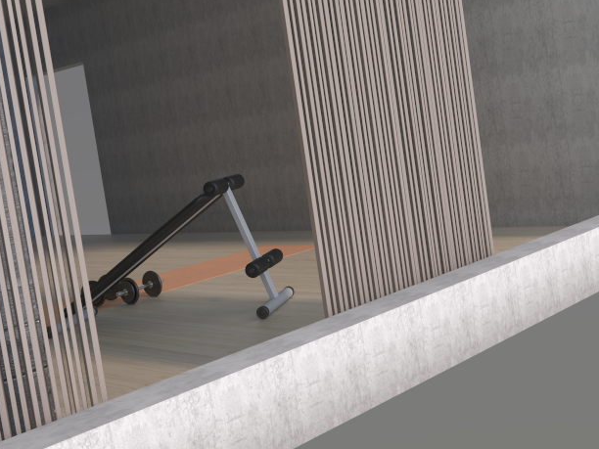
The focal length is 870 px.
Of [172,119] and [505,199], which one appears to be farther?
[172,119]

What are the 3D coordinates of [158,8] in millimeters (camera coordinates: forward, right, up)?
(9041, -1464, 2245)

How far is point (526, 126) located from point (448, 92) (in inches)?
101

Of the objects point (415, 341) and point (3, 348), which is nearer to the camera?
point (3, 348)

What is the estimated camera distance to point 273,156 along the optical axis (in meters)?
8.17

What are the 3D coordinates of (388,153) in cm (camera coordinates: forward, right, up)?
(349, 36, 29)

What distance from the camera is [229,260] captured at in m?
6.86

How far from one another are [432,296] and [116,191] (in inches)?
292

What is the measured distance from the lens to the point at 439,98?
147 inches

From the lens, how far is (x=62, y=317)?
2.53 metres

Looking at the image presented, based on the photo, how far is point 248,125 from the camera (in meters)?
8.35

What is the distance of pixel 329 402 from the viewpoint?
9.67 feet

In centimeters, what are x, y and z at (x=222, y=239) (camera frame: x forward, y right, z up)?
(835, -73, -14)

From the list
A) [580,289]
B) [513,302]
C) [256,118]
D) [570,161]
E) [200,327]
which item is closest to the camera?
[513,302]

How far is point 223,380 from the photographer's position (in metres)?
2.65

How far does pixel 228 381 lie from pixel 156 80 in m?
7.06

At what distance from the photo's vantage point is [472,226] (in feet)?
12.8

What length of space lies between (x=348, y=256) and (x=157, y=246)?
1.89m

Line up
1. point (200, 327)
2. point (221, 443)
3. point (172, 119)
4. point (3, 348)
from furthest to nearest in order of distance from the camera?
point (172, 119) → point (200, 327) → point (221, 443) → point (3, 348)

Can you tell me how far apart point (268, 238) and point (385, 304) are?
467 cm

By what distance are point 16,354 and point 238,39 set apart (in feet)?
20.3

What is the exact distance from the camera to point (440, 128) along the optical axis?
3732 mm

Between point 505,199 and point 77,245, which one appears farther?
point 505,199
